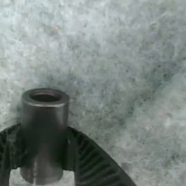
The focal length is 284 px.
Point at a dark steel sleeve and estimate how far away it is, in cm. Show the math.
Pixel: (44, 111)
Edge pixels: (43, 184), (45, 88)
Apparent span = sqrt((45 - 43)^2 + (184 - 88)^2) = 96 px
Physical span: about 3.7 cm
Depth = focal length * physical span / apparent span = 284 * 3.7 / 96 = 10.9 cm
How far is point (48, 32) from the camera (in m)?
0.109
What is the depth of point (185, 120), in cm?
12.0
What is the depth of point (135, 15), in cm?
10.7
